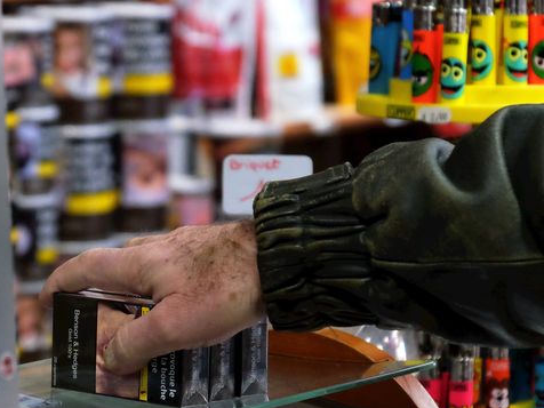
Estimate how far from the lens the jar at pixel (88,182) is.
=> 5.9 feet
Distance, the price tag at pixel (256,177) to the colorful lighter at pixel (454,56)?
=> 0.7 feet
How far is it from the product packaging at pixel (97,332) over to the jar at pixel (88,182)?
=> 3.1 feet
What's the distance to the colorful lighter at pixel (454,56) from the camera position?
=> 3.9 feet
